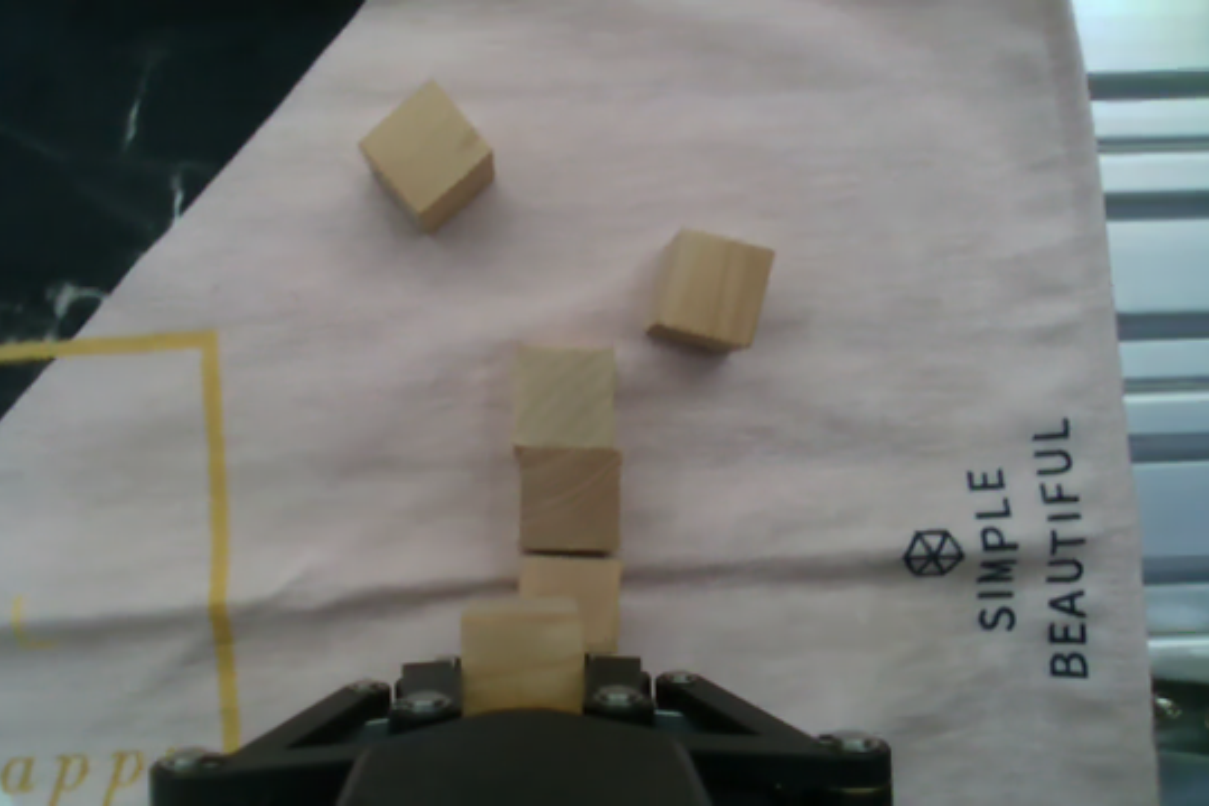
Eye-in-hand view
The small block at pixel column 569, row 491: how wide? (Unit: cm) 2.9 cm or so.
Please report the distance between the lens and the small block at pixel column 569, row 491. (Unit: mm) The camera is 299 mm from the small block at pixel column 569, row 491.
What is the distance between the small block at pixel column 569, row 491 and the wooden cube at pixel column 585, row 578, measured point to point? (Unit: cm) Looks like 2.6 cm.
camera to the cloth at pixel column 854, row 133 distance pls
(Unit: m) It's 0.333 m away.
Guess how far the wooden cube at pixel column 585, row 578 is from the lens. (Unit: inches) It's roughly 11.8 in from the lens.
